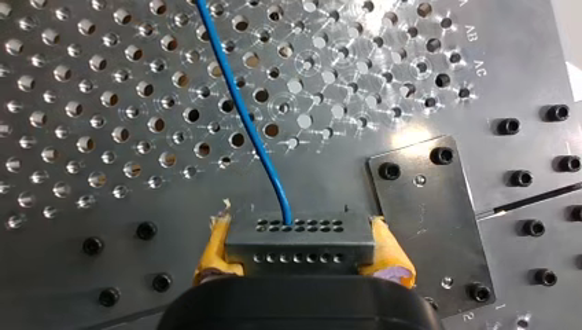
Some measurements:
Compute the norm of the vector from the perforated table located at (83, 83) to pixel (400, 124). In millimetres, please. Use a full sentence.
A straight line from the perforated table located at (83, 83) to pixel (400, 124) would be 177 mm long.
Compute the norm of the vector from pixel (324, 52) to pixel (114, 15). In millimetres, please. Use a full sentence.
A straight line from pixel (324, 52) to pixel (114, 15) would be 115 mm long.
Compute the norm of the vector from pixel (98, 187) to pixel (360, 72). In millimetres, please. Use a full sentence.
A straight line from pixel (98, 187) to pixel (360, 72) would be 159 mm long.
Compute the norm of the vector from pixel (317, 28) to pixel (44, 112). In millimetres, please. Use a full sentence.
A straight line from pixel (317, 28) to pixel (44, 112) would be 156 mm long.
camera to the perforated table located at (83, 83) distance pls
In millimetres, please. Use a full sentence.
From the lens, the perforated table located at (83, 83) is about 227 mm away.
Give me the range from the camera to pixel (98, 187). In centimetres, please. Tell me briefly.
Along the camera's viewing axis, pixel (98, 187) is 23.0 cm out.
